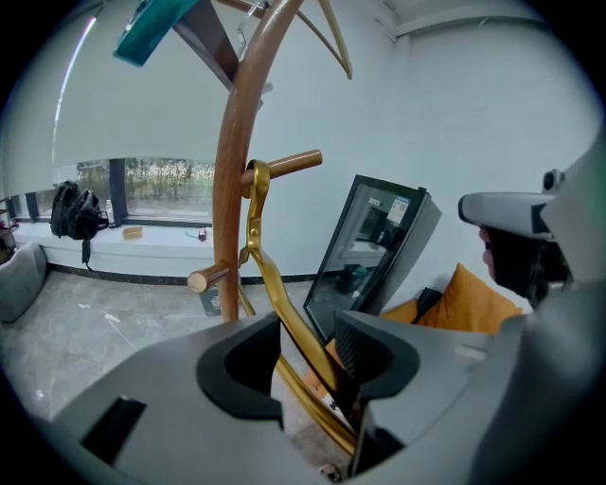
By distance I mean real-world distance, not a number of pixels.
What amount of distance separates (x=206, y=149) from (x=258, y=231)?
1044 mm

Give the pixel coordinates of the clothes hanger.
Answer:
[273,282]

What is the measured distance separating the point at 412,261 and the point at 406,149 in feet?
2.521

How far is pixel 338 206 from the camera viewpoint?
44.47 inches

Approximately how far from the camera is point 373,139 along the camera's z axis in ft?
3.084

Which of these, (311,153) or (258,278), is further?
(258,278)

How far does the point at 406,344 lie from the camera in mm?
43

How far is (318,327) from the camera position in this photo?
0.939 m

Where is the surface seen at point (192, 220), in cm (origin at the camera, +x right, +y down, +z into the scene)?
(-91.7, -17.0, 99.0)

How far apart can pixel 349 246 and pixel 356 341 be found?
28.28 inches

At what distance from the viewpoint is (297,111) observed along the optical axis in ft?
2.251

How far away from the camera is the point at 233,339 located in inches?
2.02

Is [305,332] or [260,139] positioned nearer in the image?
[305,332]

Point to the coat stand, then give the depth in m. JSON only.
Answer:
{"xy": [231, 189], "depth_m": 0.129}

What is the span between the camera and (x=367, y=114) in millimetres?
819

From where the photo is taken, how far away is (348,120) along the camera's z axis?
809 millimetres

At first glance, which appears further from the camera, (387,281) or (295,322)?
(387,281)

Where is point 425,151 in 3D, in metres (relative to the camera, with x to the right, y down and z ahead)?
(0.774, -0.577, 0.660)

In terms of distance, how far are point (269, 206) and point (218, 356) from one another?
3.089 ft
